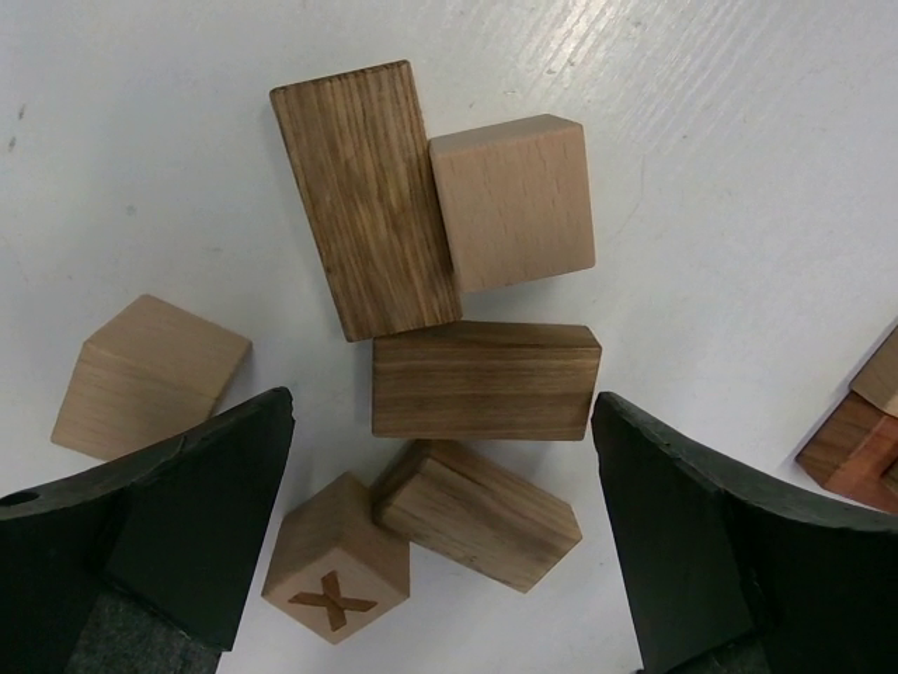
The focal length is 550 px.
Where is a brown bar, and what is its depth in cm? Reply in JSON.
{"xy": [484, 384], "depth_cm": 14.5}
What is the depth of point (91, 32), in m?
0.12
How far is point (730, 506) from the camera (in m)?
0.07
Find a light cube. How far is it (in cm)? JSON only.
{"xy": [512, 198], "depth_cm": 11.0}
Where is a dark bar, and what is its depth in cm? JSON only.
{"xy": [365, 198], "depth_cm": 12.2}
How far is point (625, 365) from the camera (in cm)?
16.3
